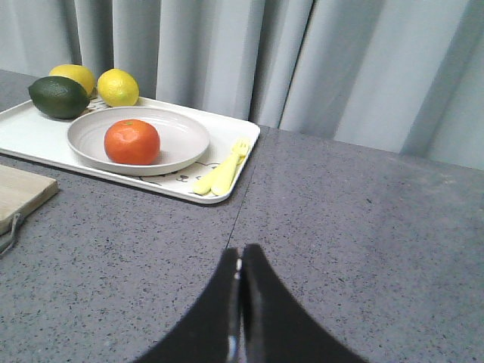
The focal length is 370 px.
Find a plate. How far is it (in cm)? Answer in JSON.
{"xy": [185, 139], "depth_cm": 60.5}
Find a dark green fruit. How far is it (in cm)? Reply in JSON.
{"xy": [57, 96], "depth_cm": 56.7}
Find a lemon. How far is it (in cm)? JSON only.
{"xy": [118, 88], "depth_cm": 62.7}
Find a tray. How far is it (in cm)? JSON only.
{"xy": [32, 136], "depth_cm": 54.4}
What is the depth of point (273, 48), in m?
0.659
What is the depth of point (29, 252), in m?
0.356
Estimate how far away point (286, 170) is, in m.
0.569
